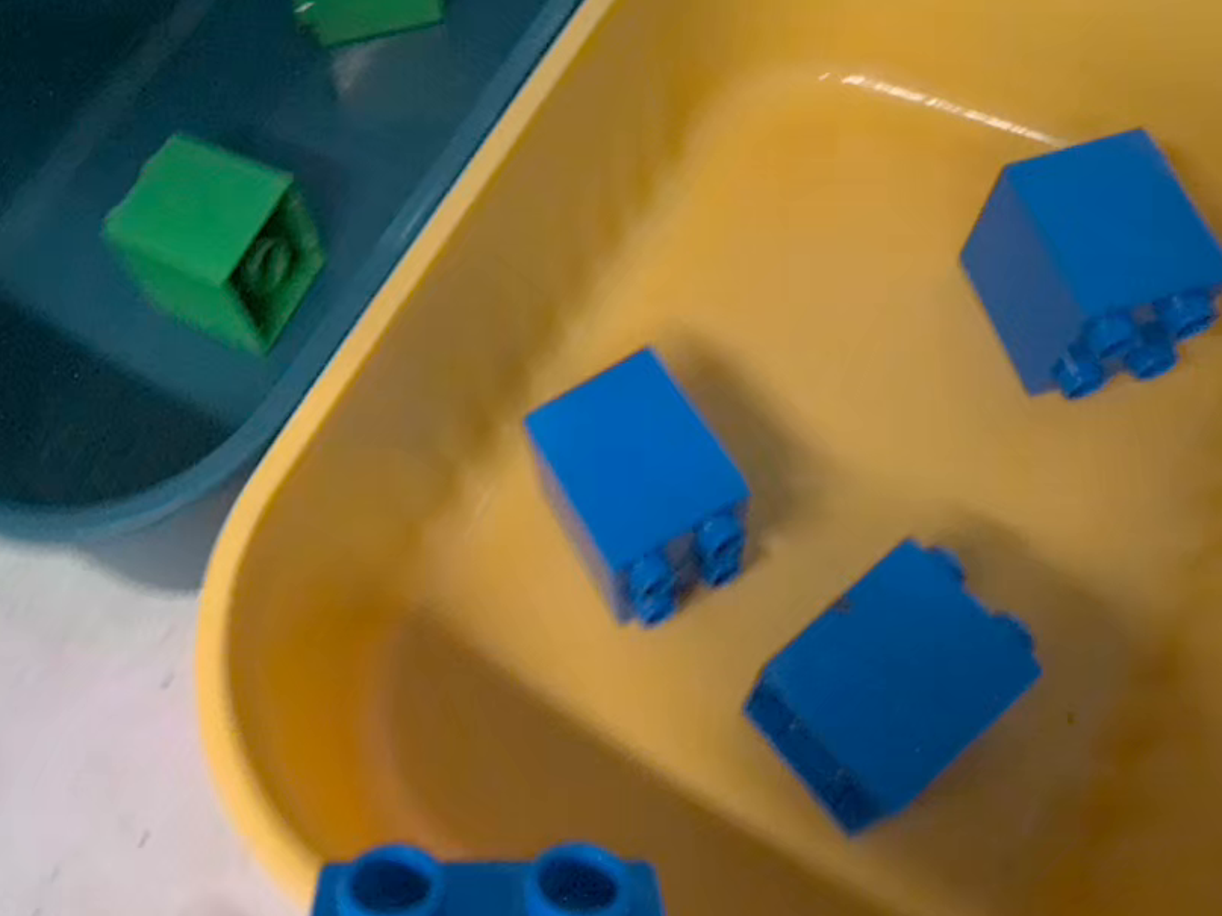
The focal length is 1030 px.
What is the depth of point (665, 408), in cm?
21.1
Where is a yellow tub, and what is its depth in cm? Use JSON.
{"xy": [898, 3], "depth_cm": 25.2}
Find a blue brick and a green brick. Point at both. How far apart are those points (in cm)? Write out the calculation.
Blue brick: at (909, 666), depth ≈ 18.4 cm
Green brick: at (212, 230), depth ≈ 25.2 cm
Gap across the image ≈ 16.7 cm
Depth gap = 25.2 − 18.4 = 6.8 cm
Straight-line distance = √(gap across the image² + depth gap²) = √(16.7² + 6.8²) = 18.0 cm
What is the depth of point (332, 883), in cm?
9.0
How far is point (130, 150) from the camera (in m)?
0.31
